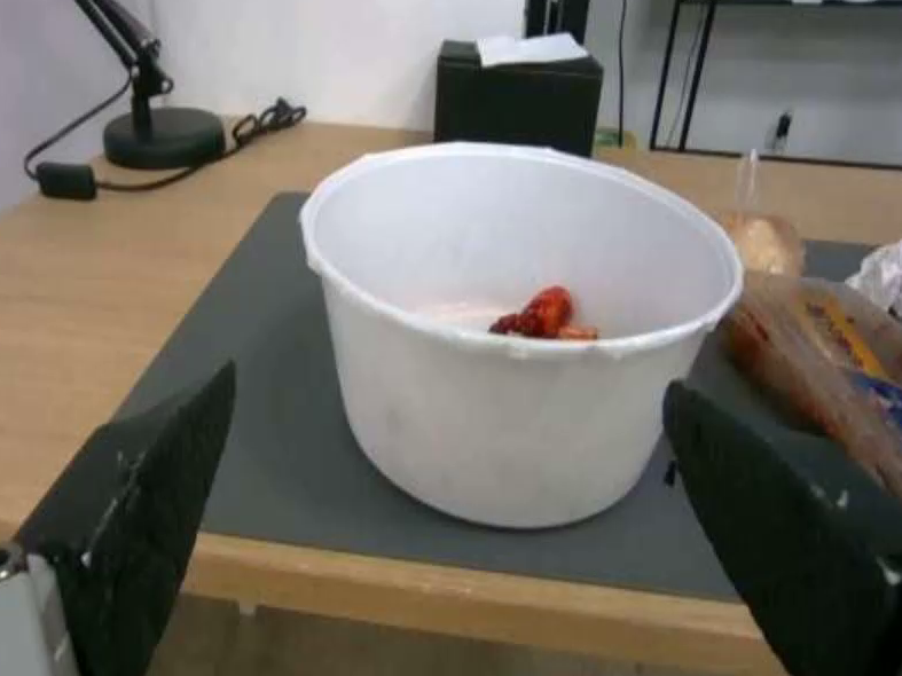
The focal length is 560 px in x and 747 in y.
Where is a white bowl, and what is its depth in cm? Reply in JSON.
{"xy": [514, 432], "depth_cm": 25.6}
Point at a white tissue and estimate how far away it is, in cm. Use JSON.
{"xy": [502, 48], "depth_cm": 68.8}
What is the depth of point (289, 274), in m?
0.484
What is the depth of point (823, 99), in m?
2.770
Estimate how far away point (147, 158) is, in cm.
65.6
